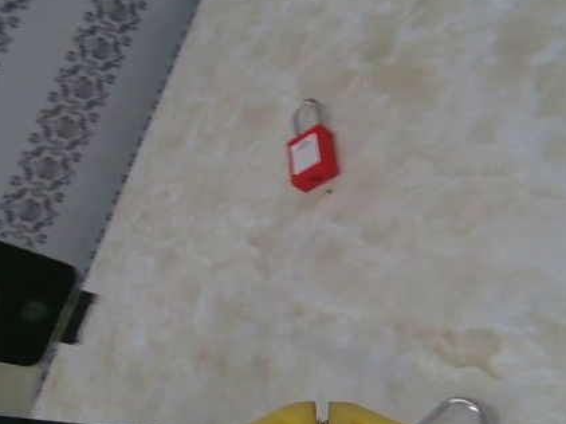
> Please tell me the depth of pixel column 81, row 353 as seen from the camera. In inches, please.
24.8 in
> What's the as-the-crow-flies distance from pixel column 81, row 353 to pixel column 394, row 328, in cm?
42.7 cm
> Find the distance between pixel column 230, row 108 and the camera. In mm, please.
597 mm
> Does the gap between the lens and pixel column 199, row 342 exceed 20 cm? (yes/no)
Yes
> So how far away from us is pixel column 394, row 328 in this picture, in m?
0.354 m
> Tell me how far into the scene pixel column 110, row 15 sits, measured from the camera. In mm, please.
753 mm
